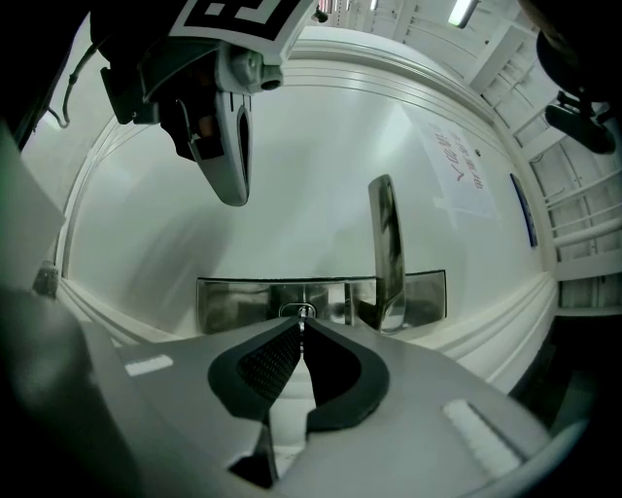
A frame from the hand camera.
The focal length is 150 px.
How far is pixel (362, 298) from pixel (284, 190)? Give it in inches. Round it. 6
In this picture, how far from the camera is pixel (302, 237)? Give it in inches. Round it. 7
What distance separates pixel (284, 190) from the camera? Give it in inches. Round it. 7
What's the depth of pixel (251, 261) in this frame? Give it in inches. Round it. 7
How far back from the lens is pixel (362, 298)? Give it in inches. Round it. 6
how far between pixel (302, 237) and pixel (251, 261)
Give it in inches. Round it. 3
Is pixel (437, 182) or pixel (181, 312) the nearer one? pixel (181, 312)
